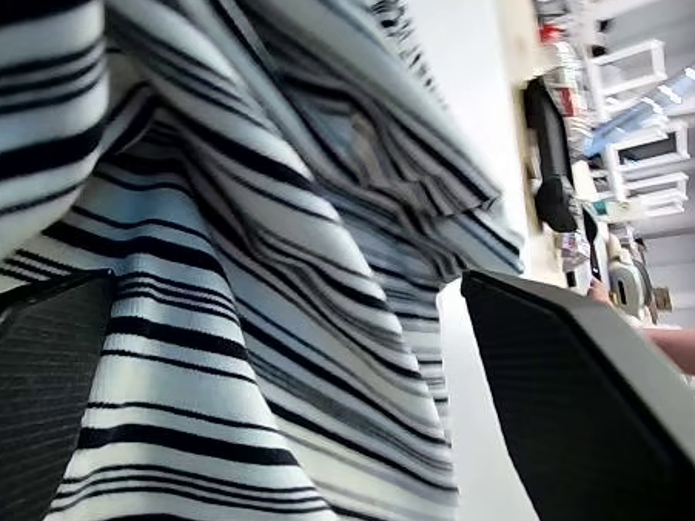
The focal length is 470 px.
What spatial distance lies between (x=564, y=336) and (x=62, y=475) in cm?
8.3

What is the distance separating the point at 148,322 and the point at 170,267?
13mm

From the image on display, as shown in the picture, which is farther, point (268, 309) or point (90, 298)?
point (268, 309)

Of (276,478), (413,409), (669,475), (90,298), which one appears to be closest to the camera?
(669,475)

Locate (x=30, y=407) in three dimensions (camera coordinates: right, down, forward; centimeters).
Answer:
(-4.7, 2.2, 6.5)

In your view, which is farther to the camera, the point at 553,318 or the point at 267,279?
the point at 267,279

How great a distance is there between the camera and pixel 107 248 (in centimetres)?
9.6

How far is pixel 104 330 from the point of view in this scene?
87 millimetres

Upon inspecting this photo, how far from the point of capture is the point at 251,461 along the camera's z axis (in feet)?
0.34

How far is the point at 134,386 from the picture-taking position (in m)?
0.09

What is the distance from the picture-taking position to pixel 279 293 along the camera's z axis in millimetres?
125

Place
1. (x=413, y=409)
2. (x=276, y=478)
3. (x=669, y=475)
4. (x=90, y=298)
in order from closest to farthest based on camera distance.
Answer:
(x=669, y=475)
(x=90, y=298)
(x=276, y=478)
(x=413, y=409)

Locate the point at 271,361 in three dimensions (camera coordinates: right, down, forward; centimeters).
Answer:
(-2.1, 2.8, 12.6)

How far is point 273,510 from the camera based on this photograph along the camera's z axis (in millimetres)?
106

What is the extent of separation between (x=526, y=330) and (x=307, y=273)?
6.1 cm

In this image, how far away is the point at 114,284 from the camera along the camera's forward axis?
0.09m

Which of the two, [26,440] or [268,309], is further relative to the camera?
[268,309]

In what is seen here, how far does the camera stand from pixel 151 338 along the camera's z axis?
0.310ft

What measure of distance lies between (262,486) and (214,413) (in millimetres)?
21

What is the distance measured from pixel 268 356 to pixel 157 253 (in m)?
0.04

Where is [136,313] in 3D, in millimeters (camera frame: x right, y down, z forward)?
(-44, 11, 93)

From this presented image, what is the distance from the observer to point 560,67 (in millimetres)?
724
